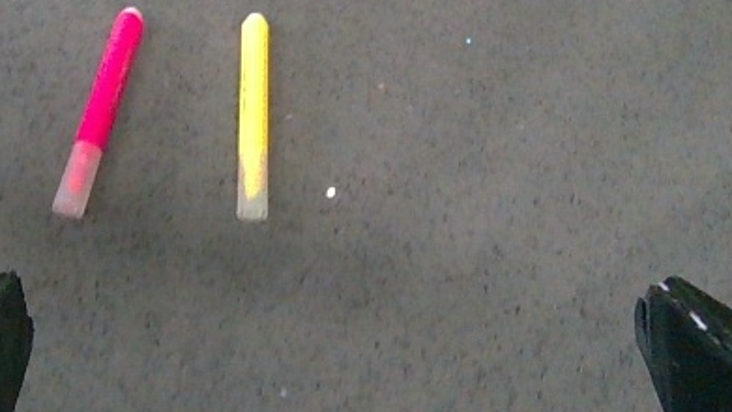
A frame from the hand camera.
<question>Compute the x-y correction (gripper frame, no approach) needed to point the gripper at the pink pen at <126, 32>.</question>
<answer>left 8.6cm, then down 9.2cm</answer>
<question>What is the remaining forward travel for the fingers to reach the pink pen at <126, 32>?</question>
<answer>31.3cm</answer>
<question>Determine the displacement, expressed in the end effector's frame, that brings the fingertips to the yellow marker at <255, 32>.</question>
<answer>left 1.4cm, then down 9.8cm, then forward 32.7cm</answer>
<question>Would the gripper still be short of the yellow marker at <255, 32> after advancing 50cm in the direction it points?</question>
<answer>no</answer>
